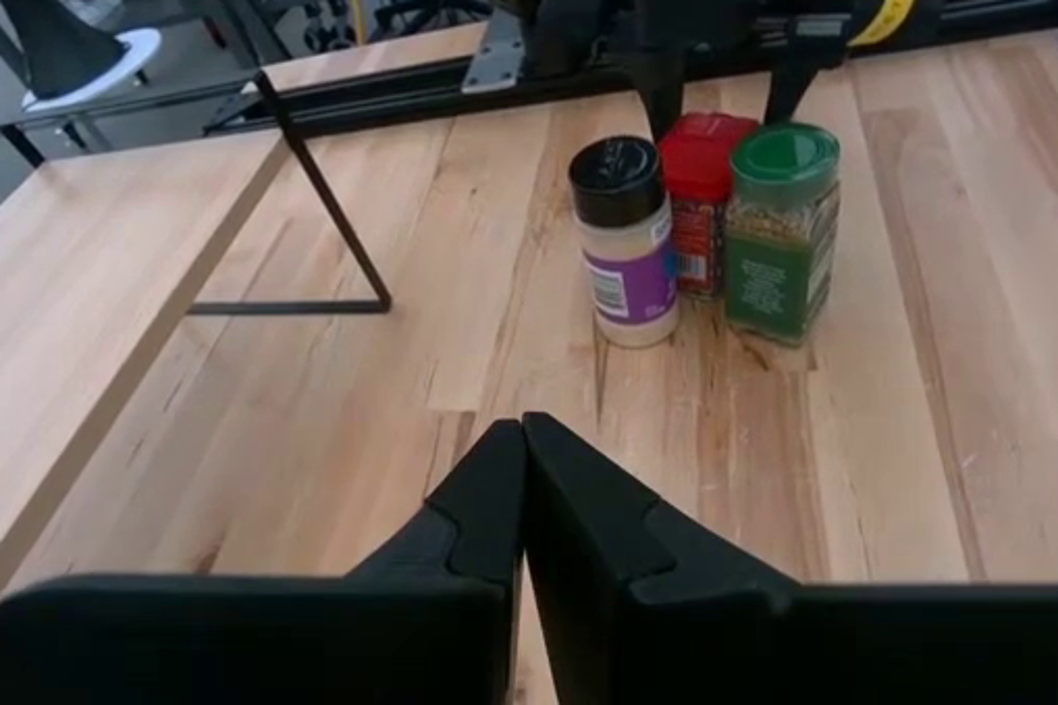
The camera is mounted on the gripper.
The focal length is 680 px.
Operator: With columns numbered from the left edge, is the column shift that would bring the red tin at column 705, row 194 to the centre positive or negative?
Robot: negative
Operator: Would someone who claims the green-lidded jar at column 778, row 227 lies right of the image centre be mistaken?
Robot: no
